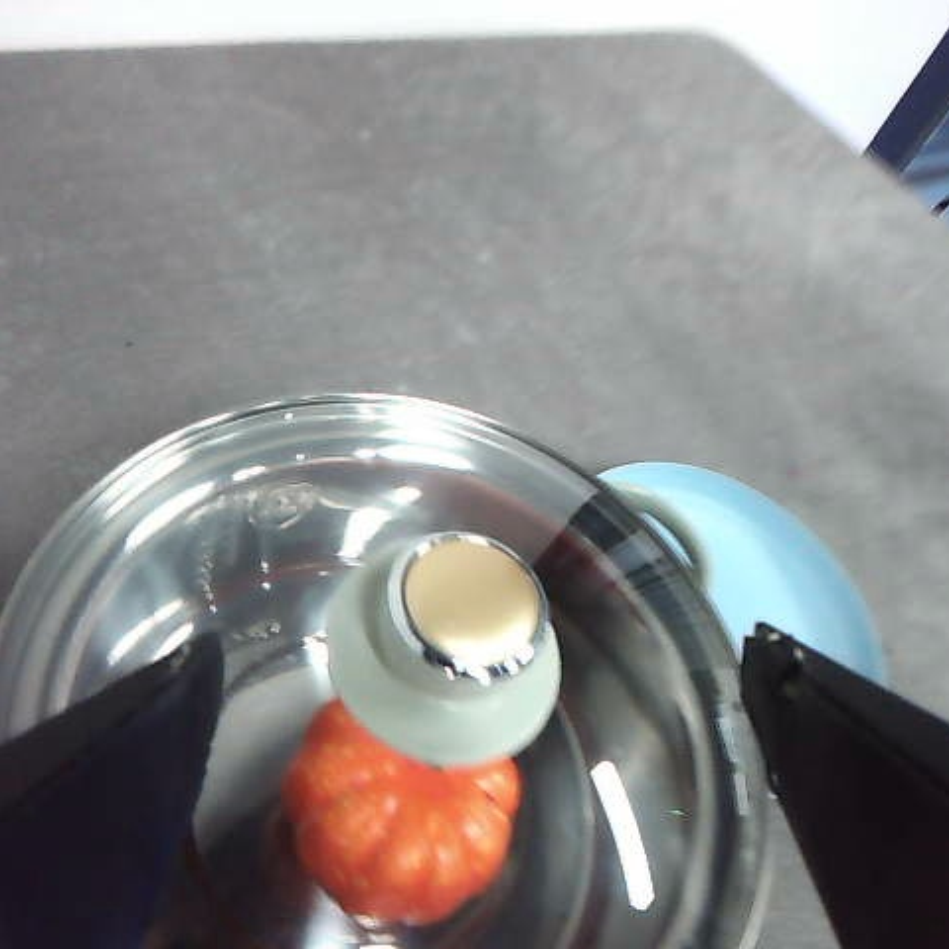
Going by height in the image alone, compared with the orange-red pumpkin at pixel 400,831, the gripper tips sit higher.
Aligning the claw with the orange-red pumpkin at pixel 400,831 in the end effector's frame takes 25 mm to the left and 123 mm down.
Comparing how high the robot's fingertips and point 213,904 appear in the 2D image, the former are higher.
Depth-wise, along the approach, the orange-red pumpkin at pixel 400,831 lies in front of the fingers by 100 mm.
